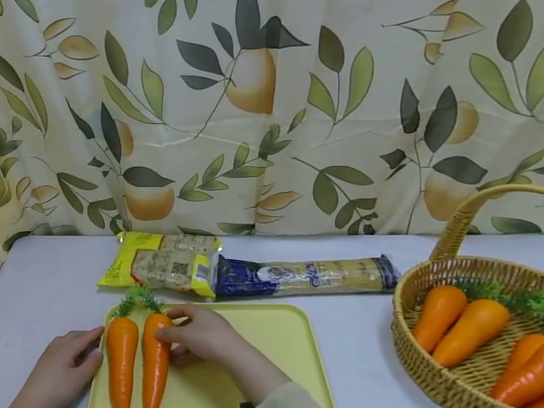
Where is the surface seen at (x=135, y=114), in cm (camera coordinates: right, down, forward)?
(-20.9, -15.6, 67.0)

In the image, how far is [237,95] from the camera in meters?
0.686

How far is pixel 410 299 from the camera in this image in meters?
0.750

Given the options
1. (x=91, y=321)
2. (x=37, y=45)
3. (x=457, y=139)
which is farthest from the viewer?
(x=457, y=139)

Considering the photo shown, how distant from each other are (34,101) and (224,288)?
1.473ft

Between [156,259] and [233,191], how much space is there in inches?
7.36

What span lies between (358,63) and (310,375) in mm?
473

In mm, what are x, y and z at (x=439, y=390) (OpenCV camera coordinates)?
(185, 240, 630)

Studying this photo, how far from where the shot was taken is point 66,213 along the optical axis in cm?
83.1

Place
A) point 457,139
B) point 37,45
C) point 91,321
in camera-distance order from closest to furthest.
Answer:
point 37,45, point 91,321, point 457,139

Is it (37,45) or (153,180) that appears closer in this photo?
(37,45)

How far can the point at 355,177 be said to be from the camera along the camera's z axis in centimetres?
78.4

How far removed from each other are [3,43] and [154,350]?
0.539 meters

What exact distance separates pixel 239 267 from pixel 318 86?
1.100ft

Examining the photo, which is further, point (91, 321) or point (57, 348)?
point (91, 321)

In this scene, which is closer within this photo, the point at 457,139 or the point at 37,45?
the point at 37,45

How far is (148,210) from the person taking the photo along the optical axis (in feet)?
2.619

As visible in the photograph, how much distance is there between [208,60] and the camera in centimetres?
63.6

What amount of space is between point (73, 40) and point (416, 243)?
694 mm

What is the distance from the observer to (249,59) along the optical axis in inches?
25.60

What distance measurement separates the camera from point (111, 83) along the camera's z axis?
25.35 inches

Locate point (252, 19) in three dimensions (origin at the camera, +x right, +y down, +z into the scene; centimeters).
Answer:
(-2.4, -28.5, 61.6)

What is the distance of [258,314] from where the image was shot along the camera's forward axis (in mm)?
710
